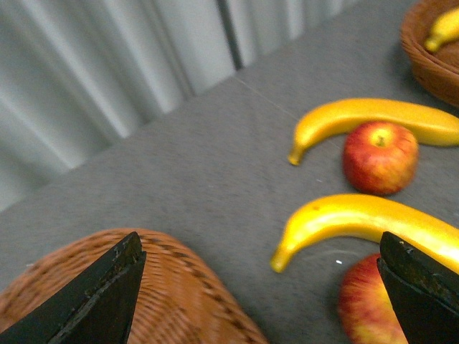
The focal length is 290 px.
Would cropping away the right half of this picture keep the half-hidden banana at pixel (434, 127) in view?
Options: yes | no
no
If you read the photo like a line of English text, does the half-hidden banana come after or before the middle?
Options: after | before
after
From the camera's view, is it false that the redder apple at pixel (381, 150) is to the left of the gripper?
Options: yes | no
yes
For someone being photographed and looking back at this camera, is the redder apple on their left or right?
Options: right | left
left
